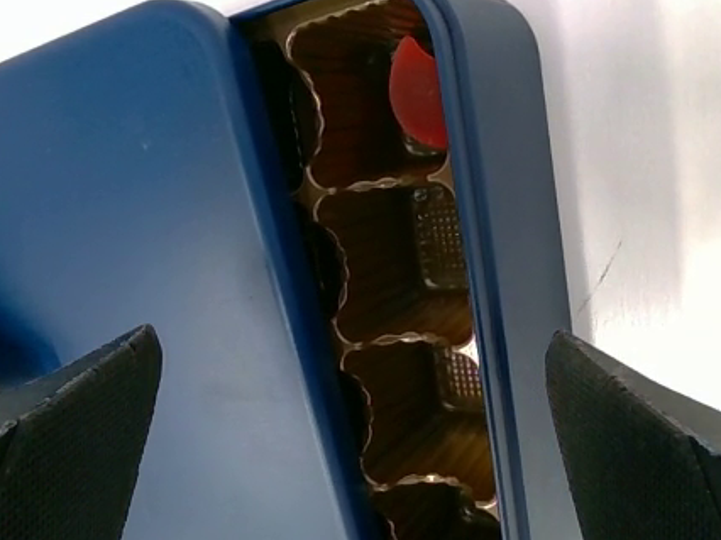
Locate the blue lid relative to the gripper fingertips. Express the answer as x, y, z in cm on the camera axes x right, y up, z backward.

-5.6, 5.7, -2.2

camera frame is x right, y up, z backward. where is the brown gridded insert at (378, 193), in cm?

0.4, 2.1, -18.9

